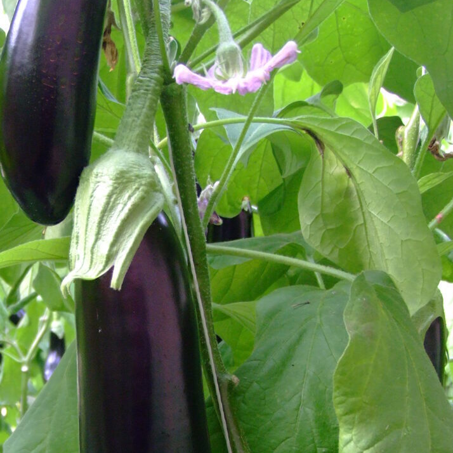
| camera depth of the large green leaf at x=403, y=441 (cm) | 42.4 |
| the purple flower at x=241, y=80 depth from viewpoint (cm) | 42.8 |
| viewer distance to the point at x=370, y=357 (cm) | 42.3 |
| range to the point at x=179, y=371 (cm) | 43.5 |
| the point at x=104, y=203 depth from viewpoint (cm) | 43.5 |
